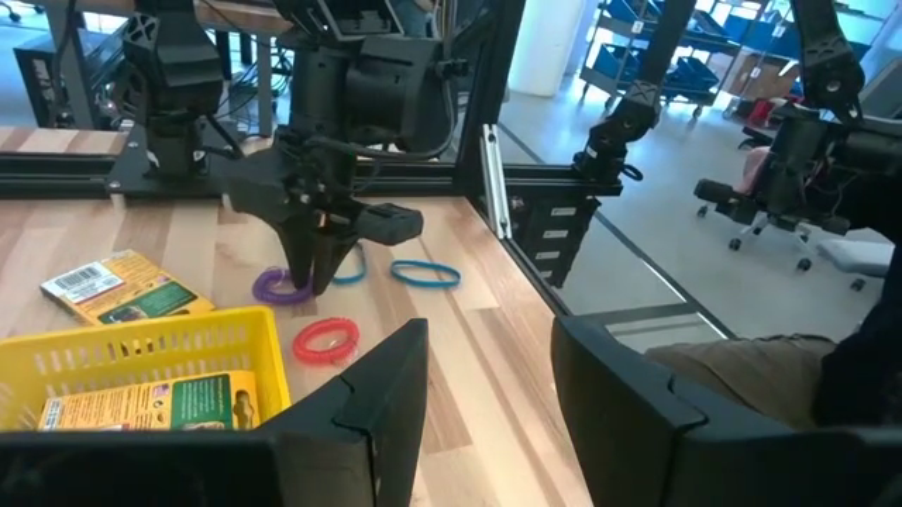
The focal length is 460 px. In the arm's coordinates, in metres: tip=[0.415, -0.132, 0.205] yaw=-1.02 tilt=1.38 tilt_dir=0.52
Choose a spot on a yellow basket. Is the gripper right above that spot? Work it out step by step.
Yellow basket: pixel (71, 361)
Where the gripper would land: below the picture
Offset right in the picture: about -0.225 m
Offset up in the picture: about 0.122 m
Picture right, in the arm's axes = (cos(yaw), sin(yaw)) = (cos(-1.02), sin(-1.02)) = (0.523, -0.852)
Picture up, in the arm's axes = (-sin(yaw), cos(yaw)) = (0.852, 0.523)
Move = offset right * picture right + offset up * picture up = -0.225 * (0.523, -0.852) + 0.122 * (0.852, 0.523) = (-0.014, 0.256) m
Target = tip + move = (0.415, -0.132) + (-0.014, 0.256) = (0.401, 0.124) m
Distance to move = sqrt((-0.014)^2 + 0.256^2) = 0.256 m
Lined up (within 0.02 m)? 0.256 >= 0.02, so no
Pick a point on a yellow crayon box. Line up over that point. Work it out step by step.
Yellow crayon box: pixel (202, 402)
Where the gripper would land: below the picture
Offset right in the picture: about -0.145 m
Offset up in the picture: about 0.116 m
Picture right, in the arm's axes = (cos(yaw), sin(yaw)) = (cos(-1.02), sin(-1.02)) = (0.523, -0.852)
Picture up, in the arm's axes = (-sin(yaw), cos(yaw)) = (0.852, 0.523)
Move = offset right * picture right + offset up * picture up = -0.145 * (0.523, -0.852) + 0.116 * (0.852, 0.523) = (0.023, 0.184) m
Target = tip + move = (0.415, -0.132) + (0.023, 0.184) = (0.438, 0.052) m
Distance to move = sqrt(0.023^2 + 0.184^2) = 0.185 m
Lined up to begin with (within 0.02 m)? 0.185 >= 0.02, so no
